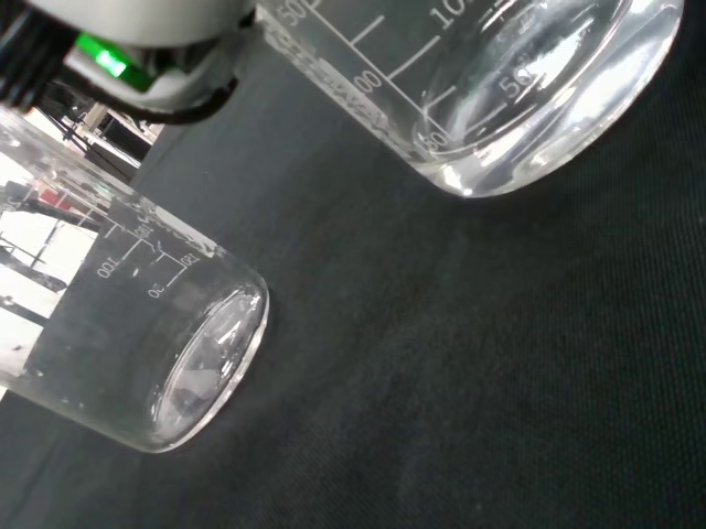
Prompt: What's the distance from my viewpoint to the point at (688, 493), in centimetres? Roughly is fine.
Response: 7 cm

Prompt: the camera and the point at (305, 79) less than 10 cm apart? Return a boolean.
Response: false

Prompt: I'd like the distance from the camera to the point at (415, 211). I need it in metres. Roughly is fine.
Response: 0.16 m

